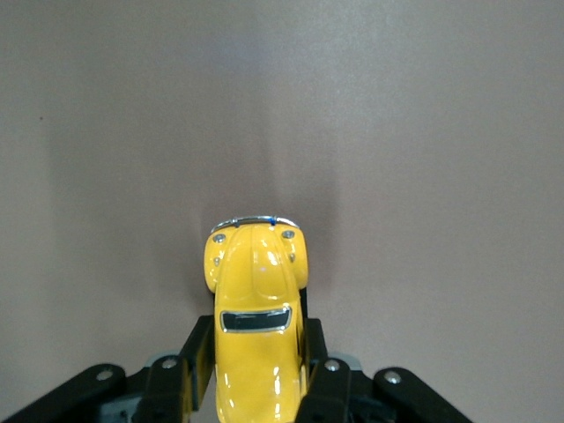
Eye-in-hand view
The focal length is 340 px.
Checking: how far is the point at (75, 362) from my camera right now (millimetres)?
174mm.
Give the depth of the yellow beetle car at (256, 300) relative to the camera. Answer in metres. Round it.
0.14m.
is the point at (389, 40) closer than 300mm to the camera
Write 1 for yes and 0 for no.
1
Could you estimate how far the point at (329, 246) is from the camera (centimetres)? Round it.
17cm.
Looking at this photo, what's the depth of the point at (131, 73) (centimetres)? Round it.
17cm.
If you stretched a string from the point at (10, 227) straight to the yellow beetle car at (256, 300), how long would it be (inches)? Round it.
5in.
